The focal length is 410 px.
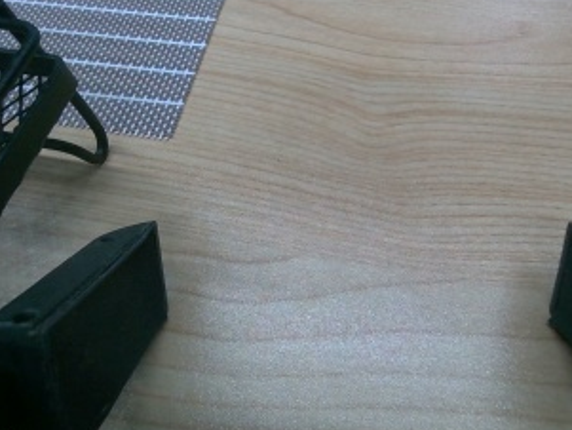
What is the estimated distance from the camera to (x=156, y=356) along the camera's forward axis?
3.77 inches

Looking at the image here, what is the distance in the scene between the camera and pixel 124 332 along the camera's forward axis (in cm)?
7.3

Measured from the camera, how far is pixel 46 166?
121mm

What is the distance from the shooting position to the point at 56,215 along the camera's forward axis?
11.4cm

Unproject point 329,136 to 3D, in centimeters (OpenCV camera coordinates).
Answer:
(1.3, -2.3, 11.9)

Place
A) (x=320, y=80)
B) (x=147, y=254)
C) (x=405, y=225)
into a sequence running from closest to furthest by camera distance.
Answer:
(x=147, y=254) < (x=405, y=225) < (x=320, y=80)

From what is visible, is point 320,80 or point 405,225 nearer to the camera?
point 405,225

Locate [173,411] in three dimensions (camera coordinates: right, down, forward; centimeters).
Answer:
(-2.4, 4.2, 9.0)

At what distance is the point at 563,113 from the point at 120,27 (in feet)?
0.481

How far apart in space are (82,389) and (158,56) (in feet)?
0.354

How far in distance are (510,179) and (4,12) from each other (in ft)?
0.399

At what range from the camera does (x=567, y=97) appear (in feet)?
0.393

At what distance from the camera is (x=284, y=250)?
0.105 meters

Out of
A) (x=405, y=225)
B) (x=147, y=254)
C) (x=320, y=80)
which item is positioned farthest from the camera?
(x=320, y=80)

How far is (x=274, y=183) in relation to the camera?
114 millimetres

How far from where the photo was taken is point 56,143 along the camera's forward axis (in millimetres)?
109

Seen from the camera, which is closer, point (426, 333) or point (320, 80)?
point (426, 333)

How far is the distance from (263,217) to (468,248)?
0.175ft

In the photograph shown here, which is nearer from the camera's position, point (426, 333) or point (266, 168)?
point (426, 333)

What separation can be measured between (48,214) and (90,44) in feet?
0.206

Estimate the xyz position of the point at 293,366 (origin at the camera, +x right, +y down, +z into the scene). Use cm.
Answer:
(0.2, 3.4, 9.3)

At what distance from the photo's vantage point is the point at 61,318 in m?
0.059
